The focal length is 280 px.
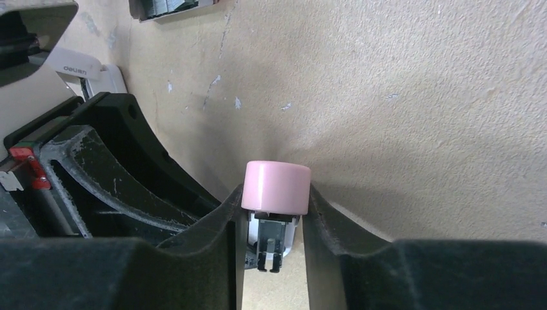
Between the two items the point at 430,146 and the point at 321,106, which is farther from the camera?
the point at 321,106

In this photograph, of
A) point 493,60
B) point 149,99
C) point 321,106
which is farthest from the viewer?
point 149,99

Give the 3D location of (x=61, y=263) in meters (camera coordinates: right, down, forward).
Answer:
(-0.025, 0.012, 0.032)

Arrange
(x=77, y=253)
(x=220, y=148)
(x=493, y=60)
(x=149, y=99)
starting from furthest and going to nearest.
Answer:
(x=149, y=99), (x=220, y=148), (x=493, y=60), (x=77, y=253)

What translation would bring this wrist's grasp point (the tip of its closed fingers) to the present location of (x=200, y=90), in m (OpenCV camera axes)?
(-0.052, -0.062, 0.041)

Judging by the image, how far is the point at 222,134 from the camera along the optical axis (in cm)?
19.0

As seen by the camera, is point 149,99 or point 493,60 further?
point 149,99

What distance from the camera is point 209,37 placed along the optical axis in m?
0.171

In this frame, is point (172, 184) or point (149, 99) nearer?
point (172, 184)

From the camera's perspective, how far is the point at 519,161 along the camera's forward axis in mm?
98

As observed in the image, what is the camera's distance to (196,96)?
0.639ft

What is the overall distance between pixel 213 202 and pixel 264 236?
0.062 m

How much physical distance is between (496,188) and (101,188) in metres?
0.157

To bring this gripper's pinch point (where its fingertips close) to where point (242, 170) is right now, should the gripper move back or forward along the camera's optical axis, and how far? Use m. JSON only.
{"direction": "forward", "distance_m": 0.039}

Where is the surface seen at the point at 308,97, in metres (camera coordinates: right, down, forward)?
(0.015, -0.032, 0.142)

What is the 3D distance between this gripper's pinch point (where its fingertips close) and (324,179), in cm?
2.7

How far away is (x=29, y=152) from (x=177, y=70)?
0.374 feet

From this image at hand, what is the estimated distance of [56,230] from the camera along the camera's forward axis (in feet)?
0.411

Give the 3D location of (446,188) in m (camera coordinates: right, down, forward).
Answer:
(0.069, 0.012, 0.115)

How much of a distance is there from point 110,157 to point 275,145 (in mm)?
84

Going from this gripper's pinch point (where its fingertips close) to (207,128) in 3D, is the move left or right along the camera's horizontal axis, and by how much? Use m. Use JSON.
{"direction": "left", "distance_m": 0.049}

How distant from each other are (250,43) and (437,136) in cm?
10.5

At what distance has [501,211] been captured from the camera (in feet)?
0.346

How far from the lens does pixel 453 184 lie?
0.370ft

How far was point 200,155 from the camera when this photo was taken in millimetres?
213

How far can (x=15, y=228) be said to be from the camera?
11.6cm

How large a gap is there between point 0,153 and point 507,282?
0.151m
